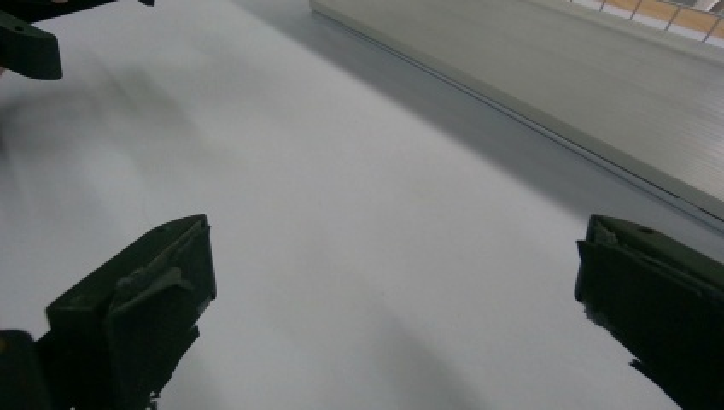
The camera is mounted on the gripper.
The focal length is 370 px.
Question: Order point x=275, y=168 and point x=484, y=299 by distance to the camera: which is closest?
Answer: Point x=484, y=299

Question: How much farther from the camera is point x=316, y=46 than point x=636, y=58?
Answer: 2.3 inches

Question: Estimate the extra distance from the camera to point x=579, y=65 compared with point x=453, y=371.
Answer: 4.2 inches

Question: Estimate the camera's range to point x=135, y=142.
Answer: 9.9 inches

Question: What is the direct line distance between point x=579, y=65 and point x=484, y=299?
Answer: 7.6 inches

Question: How much distance lies between point x=453, y=371 and point x=135, y=142, point to point?
Answer: 9.5 inches

Question: I need the actual distance from point x=636, y=58 to point x=275, y=168, not the on-screen one.
Answer: 10.4 inches

